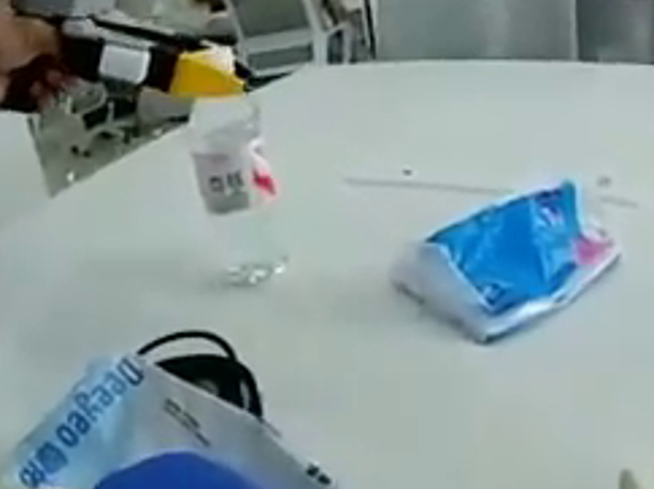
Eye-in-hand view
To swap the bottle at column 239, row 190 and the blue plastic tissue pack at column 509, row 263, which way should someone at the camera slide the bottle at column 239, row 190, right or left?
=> right
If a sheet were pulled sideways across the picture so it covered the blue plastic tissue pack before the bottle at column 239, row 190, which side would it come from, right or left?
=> right
